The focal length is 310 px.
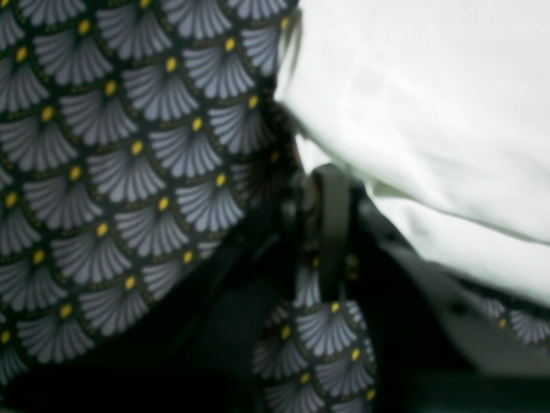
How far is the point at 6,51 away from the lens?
0.483ft

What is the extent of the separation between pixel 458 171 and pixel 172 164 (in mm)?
145

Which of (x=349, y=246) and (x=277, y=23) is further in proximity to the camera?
(x=277, y=23)

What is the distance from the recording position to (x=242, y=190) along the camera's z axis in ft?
0.51

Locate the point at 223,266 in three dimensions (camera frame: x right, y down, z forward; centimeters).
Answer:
(-1.2, 1.4, 7.4)

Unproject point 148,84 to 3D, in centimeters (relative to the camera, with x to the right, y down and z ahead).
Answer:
(-5.6, -5.5, 14.8)

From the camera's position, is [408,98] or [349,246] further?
[408,98]

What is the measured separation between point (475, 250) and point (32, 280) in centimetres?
21.7

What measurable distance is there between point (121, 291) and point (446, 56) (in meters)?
0.20

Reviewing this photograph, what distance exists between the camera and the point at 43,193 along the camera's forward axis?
0.15 meters

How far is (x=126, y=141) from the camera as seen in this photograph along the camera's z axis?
0.15 metres

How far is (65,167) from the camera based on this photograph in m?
0.15

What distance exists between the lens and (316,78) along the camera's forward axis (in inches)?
5.89

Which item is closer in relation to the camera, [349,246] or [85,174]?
[349,246]

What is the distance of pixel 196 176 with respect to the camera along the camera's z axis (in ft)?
0.50

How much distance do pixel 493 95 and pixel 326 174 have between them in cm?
12.6

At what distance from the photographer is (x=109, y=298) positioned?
0.505 ft

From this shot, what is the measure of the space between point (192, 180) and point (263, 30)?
7.9 centimetres

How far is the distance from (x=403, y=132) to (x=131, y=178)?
0.435 ft

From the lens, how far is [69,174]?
0.15m

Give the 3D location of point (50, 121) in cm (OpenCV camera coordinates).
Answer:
(-9.6, -3.7, 14.8)
